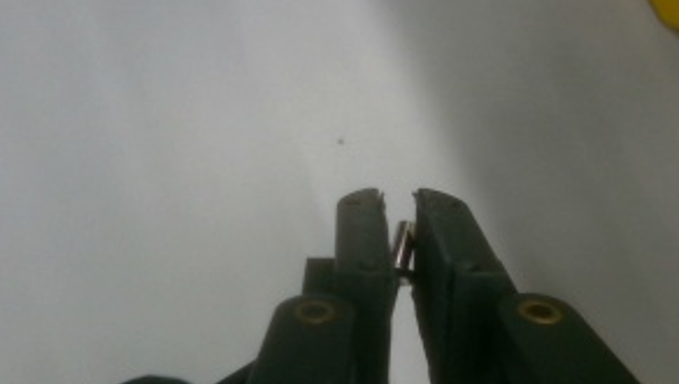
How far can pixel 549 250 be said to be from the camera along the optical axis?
0.516 ft

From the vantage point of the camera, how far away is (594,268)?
15.7 cm

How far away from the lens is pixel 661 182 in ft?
0.54

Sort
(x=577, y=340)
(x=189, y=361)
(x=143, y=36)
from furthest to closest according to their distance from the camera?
1. (x=143, y=36)
2. (x=189, y=361)
3. (x=577, y=340)

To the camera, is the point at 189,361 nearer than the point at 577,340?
No

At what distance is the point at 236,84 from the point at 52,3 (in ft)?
0.22

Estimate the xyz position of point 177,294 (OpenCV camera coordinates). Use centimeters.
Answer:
(-4.8, 3.0, 15.1)

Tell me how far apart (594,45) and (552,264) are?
0.256ft

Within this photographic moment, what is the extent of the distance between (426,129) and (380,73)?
0.02m

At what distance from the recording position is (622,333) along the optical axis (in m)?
0.15

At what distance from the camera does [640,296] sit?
15.5 centimetres

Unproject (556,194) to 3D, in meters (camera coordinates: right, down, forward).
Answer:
(0.070, 0.001, 0.161)

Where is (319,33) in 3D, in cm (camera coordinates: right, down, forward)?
(-0.6, -5.3, 17.0)

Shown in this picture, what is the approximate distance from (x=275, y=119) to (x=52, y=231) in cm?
7.5

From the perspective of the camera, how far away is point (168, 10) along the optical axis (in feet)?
0.56

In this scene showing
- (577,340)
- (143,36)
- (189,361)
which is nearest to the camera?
(577,340)

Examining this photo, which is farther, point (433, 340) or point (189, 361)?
point (189, 361)

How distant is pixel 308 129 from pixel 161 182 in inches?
1.91

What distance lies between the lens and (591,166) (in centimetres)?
16.3

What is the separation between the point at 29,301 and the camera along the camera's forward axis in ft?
0.49

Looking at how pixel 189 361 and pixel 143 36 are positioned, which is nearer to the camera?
pixel 189 361

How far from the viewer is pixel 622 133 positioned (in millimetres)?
166

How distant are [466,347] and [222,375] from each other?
0.09 metres
